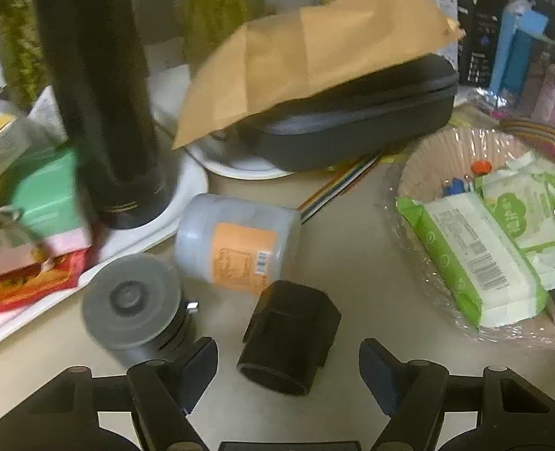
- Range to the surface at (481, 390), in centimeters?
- Approx. 7.7 centimeters.
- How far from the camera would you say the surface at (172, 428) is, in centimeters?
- Approx. 6.4 centimeters.
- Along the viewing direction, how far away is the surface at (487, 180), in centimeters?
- Approx. 24.9 centimeters.
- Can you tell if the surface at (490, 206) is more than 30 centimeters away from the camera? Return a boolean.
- False
